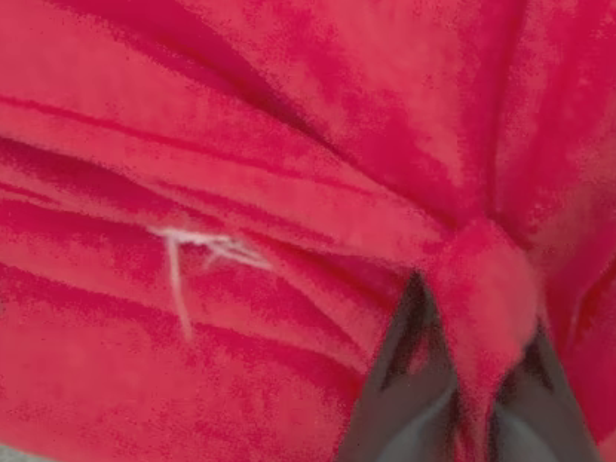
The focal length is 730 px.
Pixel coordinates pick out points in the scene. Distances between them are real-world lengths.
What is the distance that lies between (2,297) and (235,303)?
41mm

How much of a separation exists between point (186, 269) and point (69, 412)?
36 millimetres

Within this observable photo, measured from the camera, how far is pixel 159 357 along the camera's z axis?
0.410 ft

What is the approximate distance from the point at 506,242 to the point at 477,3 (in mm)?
32

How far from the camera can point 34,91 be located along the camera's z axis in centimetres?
11.3

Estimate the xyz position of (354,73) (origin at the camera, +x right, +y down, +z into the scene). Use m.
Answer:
(0.006, -0.021, 0.099)

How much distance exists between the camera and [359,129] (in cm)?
10.0

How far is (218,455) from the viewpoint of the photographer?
0.125 metres

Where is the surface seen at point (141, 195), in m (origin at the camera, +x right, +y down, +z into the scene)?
(-0.024, -0.005, 0.114)

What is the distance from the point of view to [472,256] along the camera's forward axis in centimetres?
9.0

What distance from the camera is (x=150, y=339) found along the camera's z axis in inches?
4.91

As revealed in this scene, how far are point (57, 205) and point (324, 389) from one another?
4.9 centimetres

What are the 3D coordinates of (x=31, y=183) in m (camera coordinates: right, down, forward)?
(-0.040, -0.007, 0.117)

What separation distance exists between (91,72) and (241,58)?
0.022m

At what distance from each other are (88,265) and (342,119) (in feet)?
0.157

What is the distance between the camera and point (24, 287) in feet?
0.424

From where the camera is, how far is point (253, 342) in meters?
0.119

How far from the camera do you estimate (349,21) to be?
0.331 feet
